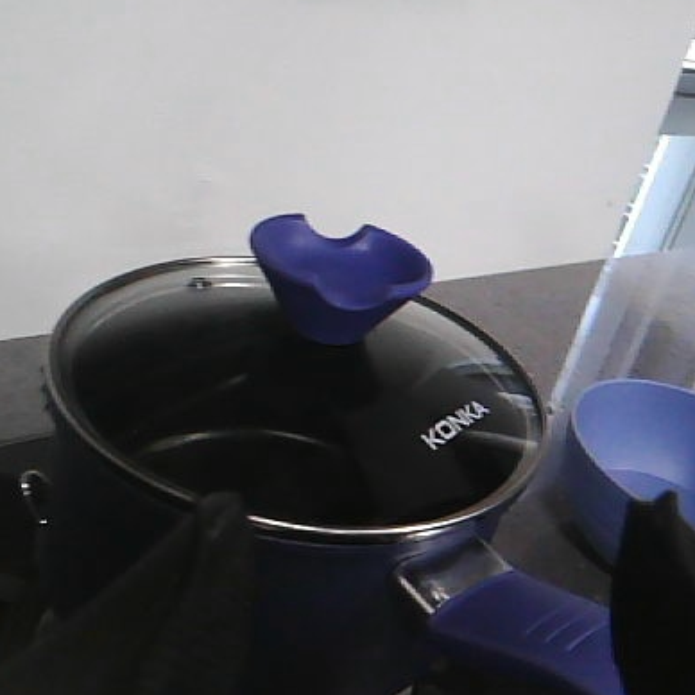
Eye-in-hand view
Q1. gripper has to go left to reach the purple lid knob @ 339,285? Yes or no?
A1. Yes.

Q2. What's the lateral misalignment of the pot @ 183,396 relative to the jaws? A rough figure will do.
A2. Left by 8cm.

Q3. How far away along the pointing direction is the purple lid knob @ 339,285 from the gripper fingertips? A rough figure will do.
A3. 17cm.

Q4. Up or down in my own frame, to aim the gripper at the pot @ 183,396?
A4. Down.

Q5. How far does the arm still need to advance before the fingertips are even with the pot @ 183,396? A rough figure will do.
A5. 16cm.

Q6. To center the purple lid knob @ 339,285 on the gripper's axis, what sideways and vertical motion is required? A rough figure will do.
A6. Left by 3cm, down by 2cm.

